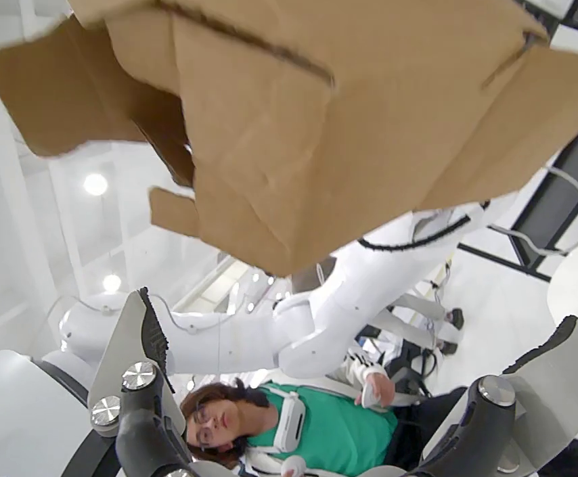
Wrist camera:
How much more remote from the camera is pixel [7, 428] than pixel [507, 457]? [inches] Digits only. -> 6.5
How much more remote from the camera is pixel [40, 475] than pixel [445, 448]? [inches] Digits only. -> 6.5
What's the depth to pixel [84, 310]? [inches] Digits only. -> 15.7
